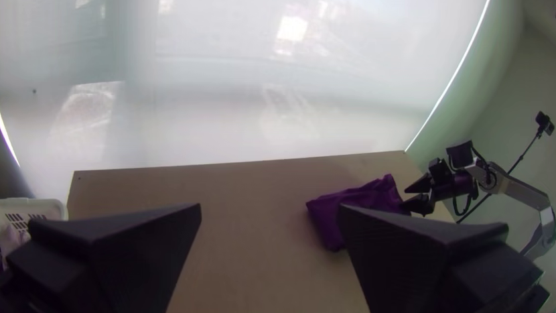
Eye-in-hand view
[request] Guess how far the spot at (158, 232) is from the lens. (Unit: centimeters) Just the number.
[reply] 6.8
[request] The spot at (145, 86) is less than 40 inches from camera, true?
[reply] yes
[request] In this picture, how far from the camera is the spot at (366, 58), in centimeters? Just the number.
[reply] 67.1
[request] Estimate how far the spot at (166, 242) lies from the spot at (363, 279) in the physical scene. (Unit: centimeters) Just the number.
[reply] 7.9
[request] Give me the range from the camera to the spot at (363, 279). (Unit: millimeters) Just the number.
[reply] 82
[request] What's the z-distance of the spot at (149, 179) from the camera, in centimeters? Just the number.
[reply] 49.8
